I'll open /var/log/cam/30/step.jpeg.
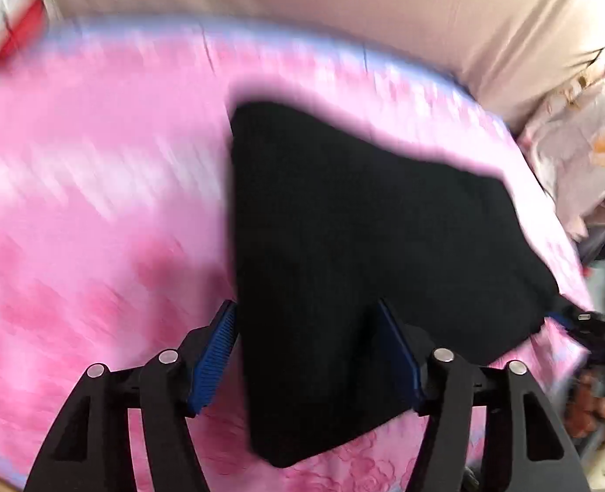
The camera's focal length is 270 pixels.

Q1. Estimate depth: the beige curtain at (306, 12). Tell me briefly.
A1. Somewhere near 339 millimeters.

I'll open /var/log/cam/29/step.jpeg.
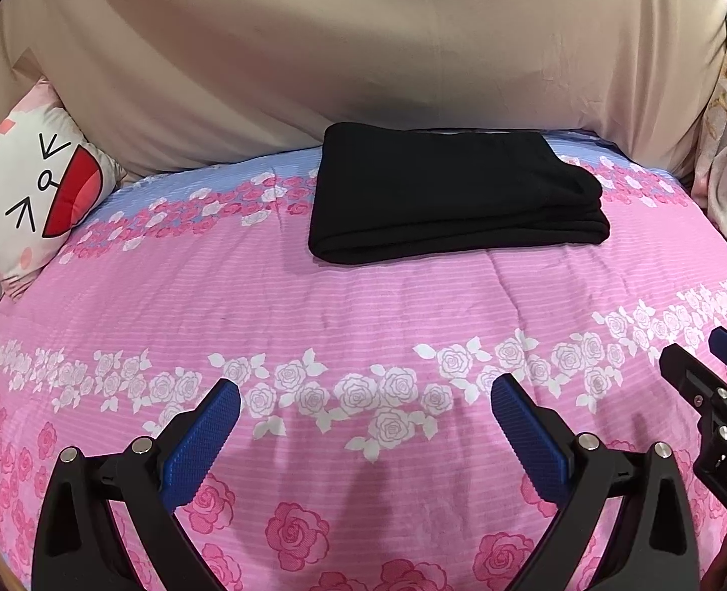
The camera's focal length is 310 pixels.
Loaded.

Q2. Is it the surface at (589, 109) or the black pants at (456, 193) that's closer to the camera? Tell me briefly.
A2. The black pants at (456, 193).

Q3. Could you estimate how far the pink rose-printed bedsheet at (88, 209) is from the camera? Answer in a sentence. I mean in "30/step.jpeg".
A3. The camera is 147 millimeters from the pink rose-printed bedsheet at (88, 209).

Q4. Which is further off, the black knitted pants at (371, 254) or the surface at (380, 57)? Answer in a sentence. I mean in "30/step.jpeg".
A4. The more distant is the surface at (380, 57).

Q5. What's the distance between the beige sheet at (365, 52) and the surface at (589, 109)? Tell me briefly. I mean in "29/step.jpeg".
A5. Around 370 millimeters.

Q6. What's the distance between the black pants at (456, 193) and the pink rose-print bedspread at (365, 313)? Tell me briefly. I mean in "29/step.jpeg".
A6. About 124 millimeters.

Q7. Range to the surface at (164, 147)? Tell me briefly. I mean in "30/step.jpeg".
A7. Looks like 193 millimeters.

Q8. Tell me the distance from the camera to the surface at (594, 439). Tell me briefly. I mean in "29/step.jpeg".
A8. About 62 millimeters.

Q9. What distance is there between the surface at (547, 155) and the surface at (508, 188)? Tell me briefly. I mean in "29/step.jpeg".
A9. Approximately 117 millimeters.

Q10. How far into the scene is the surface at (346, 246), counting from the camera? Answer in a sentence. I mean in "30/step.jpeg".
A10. Its depth is about 156 millimeters.

